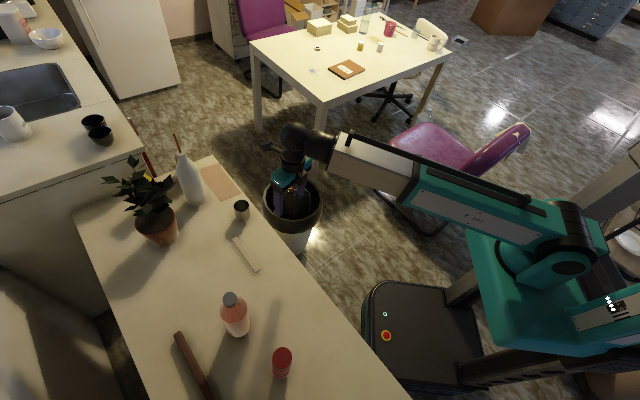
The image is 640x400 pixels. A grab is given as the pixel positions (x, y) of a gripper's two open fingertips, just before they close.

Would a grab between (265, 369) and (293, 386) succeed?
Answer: No

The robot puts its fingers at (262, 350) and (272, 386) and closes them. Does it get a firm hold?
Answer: No

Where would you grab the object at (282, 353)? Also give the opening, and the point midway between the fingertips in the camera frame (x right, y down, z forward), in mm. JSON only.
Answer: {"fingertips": [[268, 358], [294, 361]], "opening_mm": 64, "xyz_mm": [-92, 385, 697]}

